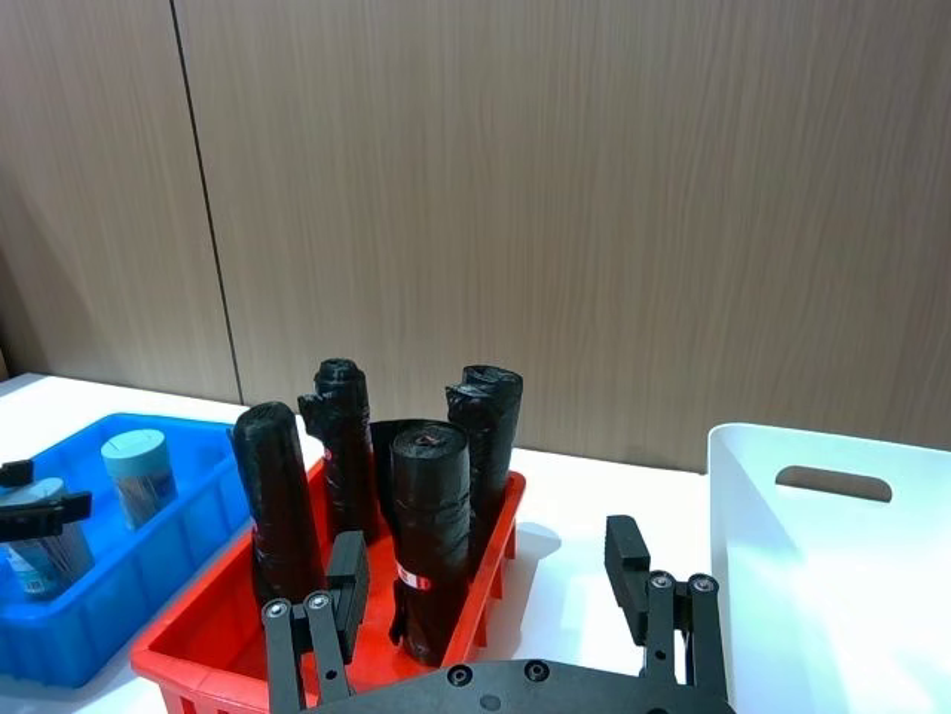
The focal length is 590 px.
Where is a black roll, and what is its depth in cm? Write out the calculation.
Pixel: (286, 554)
Edges: (249, 508), (308, 498)
Span in pixels = √((308 − 249)² + (508 − 498)²) = 60 px
True span ≈ 3.7 cm
Distance = focal length × true span ÷ span in pixels = 590 × 3.7 ÷ 60 = 36.4 cm
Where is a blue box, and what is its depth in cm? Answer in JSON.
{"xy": [57, 640], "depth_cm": 34.7}
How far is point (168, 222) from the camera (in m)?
0.69
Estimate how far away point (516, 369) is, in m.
0.62
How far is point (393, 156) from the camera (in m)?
0.58
